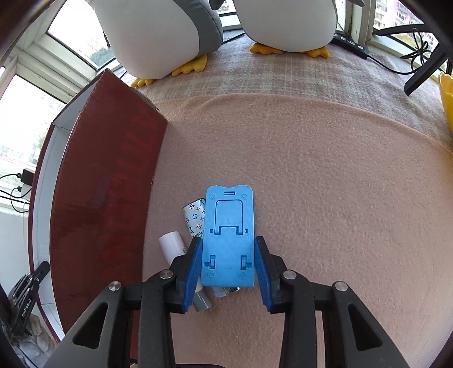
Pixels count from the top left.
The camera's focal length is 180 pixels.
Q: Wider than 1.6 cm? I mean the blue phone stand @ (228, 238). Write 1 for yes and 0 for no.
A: 1
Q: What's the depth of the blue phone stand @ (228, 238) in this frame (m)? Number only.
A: 0.120
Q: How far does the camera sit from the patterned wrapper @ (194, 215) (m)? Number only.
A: 0.141
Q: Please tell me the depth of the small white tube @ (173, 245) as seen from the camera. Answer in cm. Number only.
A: 13.4
